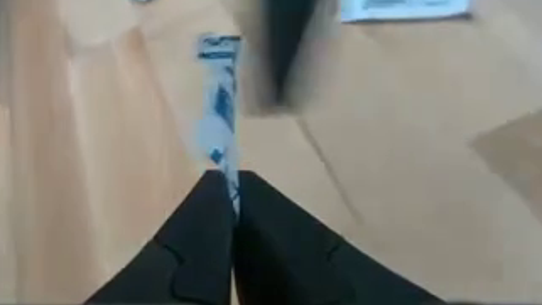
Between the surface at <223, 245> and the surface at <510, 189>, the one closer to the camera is the surface at <223, 245>.
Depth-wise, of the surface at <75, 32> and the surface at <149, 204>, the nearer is the surface at <149, 204>.
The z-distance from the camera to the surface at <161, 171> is 22cm.
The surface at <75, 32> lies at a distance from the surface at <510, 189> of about 23cm.
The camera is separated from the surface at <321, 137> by 21cm.
